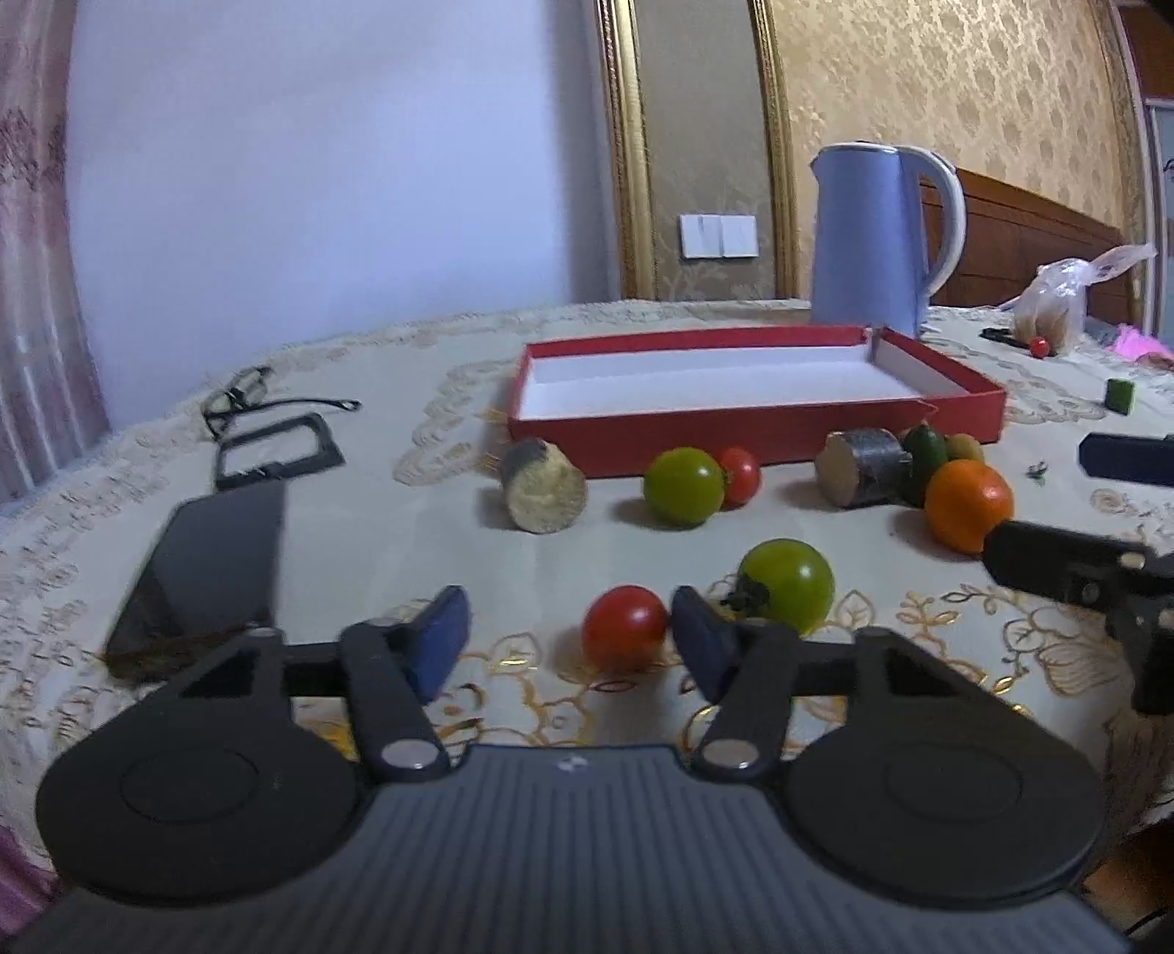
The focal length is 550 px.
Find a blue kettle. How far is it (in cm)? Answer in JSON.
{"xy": [870, 273], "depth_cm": 51.8}
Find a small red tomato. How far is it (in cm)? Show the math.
Pixel: (625, 624)
Endpoints: (612, 672), (635, 585)
Span in pixels = √((635 − 612)² + (672 − 585)²) = 90 px
Actual span ≈ 2.7 cm
Distance = focal length × actual span / span in pixels = 550 × 2.7 / 90 = 16.5 cm
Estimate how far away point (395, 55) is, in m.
0.83
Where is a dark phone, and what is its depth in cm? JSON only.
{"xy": [205, 584], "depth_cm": 19.1}
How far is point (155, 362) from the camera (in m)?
0.94
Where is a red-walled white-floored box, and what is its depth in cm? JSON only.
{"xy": [621, 398], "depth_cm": 39.1}
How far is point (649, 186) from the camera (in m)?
0.96
